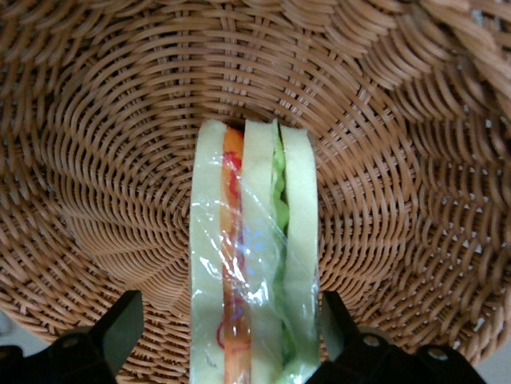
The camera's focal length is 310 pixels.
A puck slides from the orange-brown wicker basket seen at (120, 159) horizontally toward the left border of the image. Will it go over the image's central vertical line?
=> no
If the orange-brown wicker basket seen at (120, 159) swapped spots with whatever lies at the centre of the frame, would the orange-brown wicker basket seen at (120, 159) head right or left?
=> right
